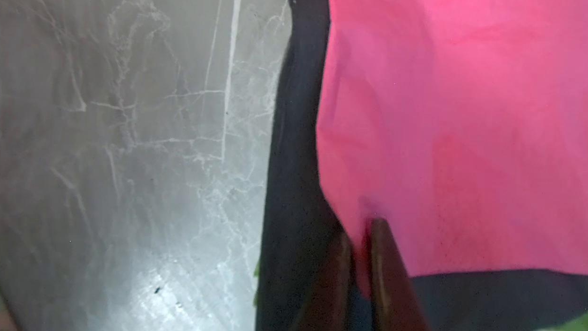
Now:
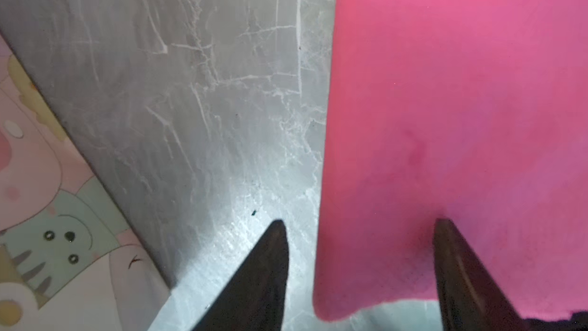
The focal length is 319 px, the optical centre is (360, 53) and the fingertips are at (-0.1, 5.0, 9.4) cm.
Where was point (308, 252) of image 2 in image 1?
out of view
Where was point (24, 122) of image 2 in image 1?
out of view
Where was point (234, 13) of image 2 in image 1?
[163, 75]
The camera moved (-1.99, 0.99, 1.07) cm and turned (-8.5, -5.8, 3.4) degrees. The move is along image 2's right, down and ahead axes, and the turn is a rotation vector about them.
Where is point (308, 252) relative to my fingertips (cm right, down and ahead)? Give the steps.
Same point in image 1: out of view, so can't triangulate
Depth by eye ≈ 16.6 cm
Right of the camera ≈ -2.7 cm
Down from the camera ≈ 9.7 cm
From the fingertips = (right, down, depth) - fingertips = (-2.7, 9.7, 16.6) - (-0.1, 5.0, 9.4) = (-2.6, 4.7, 7.2) cm
Between the fingers? no
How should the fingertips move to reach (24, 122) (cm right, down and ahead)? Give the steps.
Same point in image 1: out of view, so can't triangulate
Depth by eye ≈ 14.3 cm
Right of the camera ≈ -15.1 cm
Down from the camera ≈ 2.9 cm
From the fingertips = (right, down, depth) - fingertips = (-15.1, 2.9, 14.3) - (-0.1, 5.0, 9.4) = (-15.0, -2.1, 4.9) cm
Between the fingers? no
